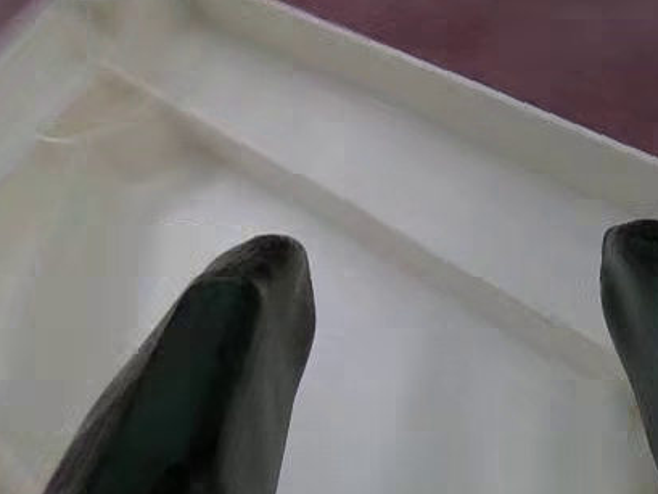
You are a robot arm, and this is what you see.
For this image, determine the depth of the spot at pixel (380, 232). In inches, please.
8.0 in
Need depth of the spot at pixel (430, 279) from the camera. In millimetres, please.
193 mm
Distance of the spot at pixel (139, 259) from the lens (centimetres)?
24.7 cm
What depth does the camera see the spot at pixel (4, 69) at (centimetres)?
30.5 cm
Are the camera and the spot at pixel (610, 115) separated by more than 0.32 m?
no
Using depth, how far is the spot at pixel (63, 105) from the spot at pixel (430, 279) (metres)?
0.183 m
